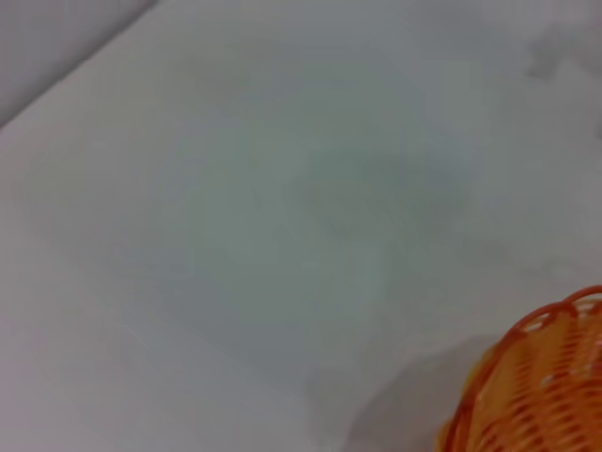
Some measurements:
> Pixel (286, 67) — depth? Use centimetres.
39.6 centimetres
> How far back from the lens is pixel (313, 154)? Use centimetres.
35.4 centimetres
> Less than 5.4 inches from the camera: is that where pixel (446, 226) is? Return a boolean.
False
